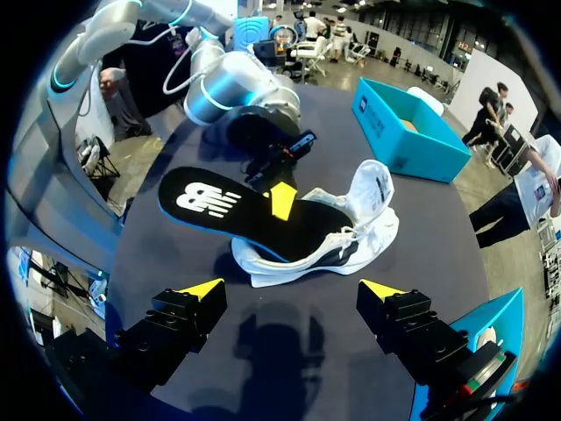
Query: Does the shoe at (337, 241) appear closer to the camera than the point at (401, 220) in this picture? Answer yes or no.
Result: Yes.
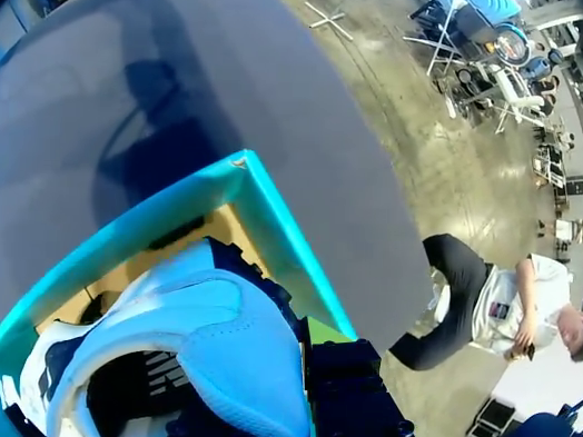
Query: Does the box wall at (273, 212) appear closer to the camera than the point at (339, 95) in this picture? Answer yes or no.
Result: Yes.
